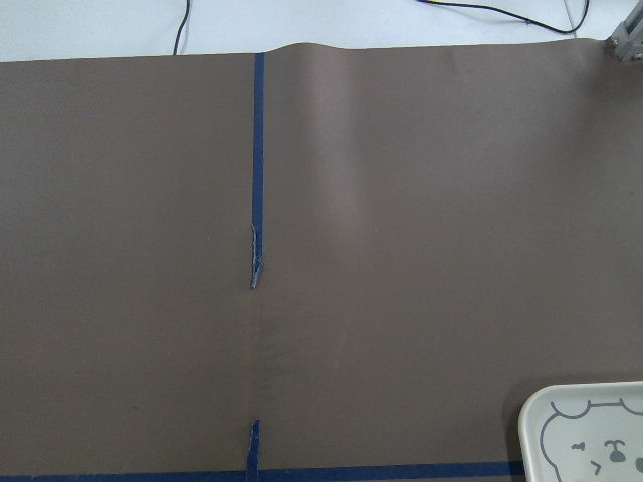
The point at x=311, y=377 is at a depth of 37.6 cm.
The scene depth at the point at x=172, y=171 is 44.2 cm.
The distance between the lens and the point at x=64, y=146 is 45.3 cm.
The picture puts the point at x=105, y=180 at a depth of 44.0 cm.
